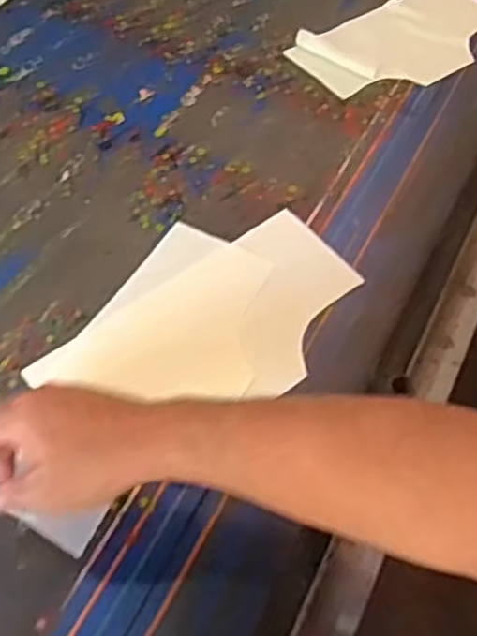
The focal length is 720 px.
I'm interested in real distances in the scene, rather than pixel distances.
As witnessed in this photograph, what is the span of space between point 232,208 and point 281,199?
0.053 meters

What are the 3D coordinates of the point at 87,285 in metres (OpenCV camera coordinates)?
(-0.143, -0.033, 0.684)

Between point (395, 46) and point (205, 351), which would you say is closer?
point (205, 351)

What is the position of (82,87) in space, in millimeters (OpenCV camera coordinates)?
(-188, -278, 833)

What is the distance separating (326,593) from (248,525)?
0.073m

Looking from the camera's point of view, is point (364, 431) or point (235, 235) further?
point (235, 235)

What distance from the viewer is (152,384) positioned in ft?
2.090

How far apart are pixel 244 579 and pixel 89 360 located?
218 millimetres

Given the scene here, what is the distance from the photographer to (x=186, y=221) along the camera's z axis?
0.725 metres

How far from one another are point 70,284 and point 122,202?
0.351 feet

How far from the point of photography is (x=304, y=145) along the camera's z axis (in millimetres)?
788

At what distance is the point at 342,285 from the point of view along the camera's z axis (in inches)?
26.92

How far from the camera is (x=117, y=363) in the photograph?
644mm

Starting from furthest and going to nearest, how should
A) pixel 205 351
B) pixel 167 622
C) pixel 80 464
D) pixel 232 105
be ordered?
1. pixel 232 105
2. pixel 205 351
3. pixel 167 622
4. pixel 80 464

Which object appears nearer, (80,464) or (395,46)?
(80,464)

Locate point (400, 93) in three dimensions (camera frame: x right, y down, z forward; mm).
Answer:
(199, -275, 845)

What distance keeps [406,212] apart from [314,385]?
0.732 ft

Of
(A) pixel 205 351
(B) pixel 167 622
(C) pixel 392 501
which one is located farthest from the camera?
(A) pixel 205 351

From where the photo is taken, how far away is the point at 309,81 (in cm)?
84.6

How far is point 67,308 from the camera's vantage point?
26.42 inches

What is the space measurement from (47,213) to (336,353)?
322 mm

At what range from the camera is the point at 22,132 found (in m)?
0.788

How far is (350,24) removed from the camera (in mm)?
882
